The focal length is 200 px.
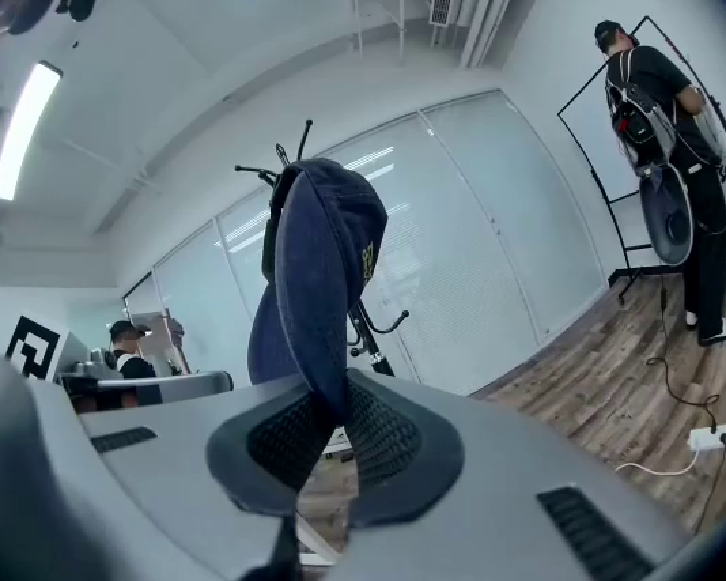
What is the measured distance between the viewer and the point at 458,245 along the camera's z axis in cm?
154.5

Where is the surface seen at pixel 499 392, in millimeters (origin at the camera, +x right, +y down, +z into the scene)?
(1056, 795, 1384)

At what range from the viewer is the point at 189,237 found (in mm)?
1679

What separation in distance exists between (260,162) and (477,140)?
2073mm

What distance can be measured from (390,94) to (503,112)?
1.188m

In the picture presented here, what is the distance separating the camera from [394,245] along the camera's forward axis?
5.154 ft

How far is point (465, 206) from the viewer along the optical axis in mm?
1528

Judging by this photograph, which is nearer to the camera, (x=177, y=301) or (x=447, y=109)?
(x=447, y=109)

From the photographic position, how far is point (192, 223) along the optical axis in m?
1.669

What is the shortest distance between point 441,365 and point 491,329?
0.498 metres

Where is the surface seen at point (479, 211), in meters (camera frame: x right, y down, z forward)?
(0.973, -0.630, 1.523)

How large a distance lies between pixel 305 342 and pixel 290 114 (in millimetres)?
2417

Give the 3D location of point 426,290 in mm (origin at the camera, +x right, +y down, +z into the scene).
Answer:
(489, 4, 1570)

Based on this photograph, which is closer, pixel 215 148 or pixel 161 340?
pixel 215 148

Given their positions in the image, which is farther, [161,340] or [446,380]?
[161,340]

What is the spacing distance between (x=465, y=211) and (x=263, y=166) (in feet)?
6.144

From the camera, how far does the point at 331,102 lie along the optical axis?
1.533 meters

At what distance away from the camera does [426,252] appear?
156.0 centimetres

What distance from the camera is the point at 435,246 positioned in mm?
1555

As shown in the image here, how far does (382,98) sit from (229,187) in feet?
5.785

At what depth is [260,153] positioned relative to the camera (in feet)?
5.251
